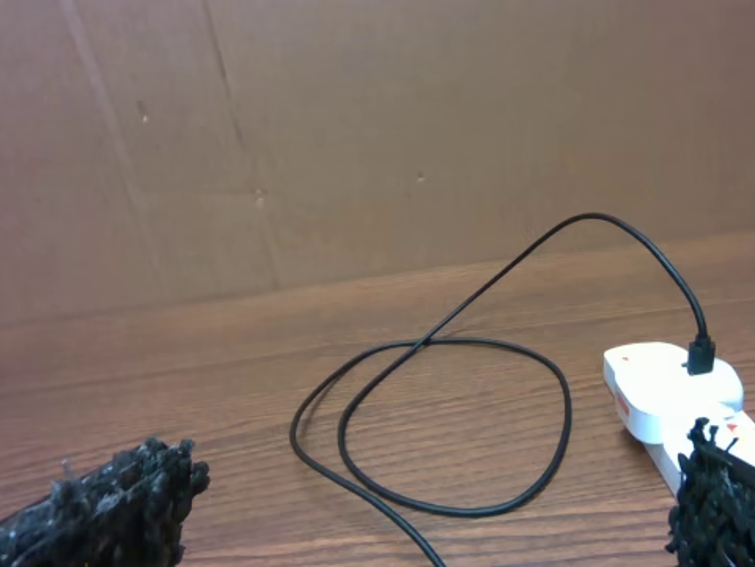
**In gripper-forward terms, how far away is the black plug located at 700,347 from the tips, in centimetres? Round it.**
18

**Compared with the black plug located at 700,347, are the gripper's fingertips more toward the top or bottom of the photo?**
bottom

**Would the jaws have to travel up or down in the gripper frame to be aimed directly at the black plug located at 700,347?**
down

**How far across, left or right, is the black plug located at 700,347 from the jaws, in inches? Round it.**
right by 6

